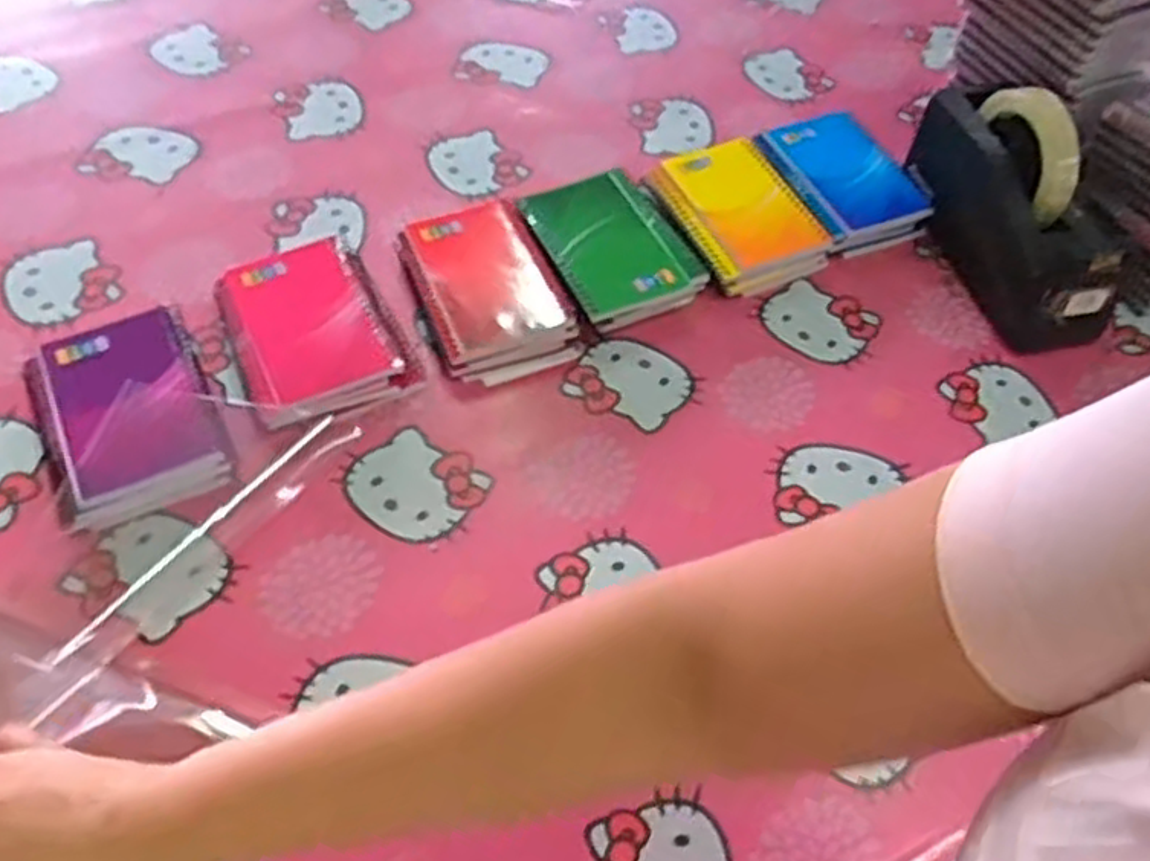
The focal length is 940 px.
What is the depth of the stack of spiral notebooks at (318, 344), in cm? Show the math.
Edges: (238, 368), (396, 318)
Actual size ≈ 11.3 cm
Size in the image = √((396 - 238)² + (368 - 318)²) = 166 px
Distance = focal length × actual size / size in the image = 940 × 11.3 / 166 = 64.0 cm
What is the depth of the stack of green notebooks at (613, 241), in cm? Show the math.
Edges: (574, 182), (660, 314)
Actual size ≈ 11.9 cm
Size in the image = √((660 - 574)² + (314 - 182)²) = 158 px
Distance = focal length × actual size / size in the image = 940 × 11.9 / 158 = 70.8 cm
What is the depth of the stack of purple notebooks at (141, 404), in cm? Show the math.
Edges: (99, 327), (158, 509)
Actual size ≈ 11.9 cm
Size in the image = √((158 - 99)² + (509 - 327)²) = 191 px
Distance = focal length × actual size / size in the image = 940 × 11.9 / 191 = 58.6 cm
